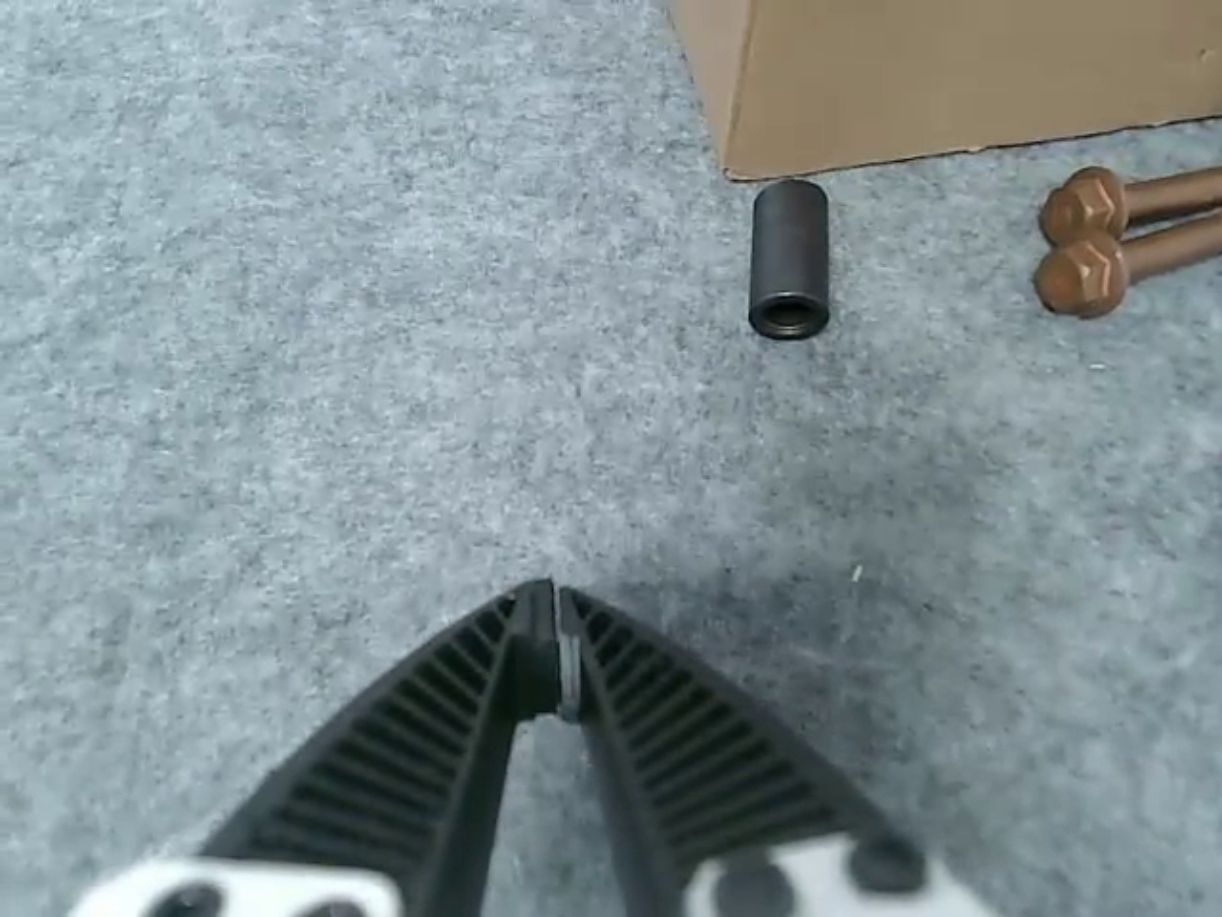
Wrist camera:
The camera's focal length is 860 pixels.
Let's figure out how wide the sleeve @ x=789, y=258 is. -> 1.8cm.
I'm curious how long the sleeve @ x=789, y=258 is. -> 3.8cm.
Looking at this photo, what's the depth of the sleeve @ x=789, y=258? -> 19.7cm.
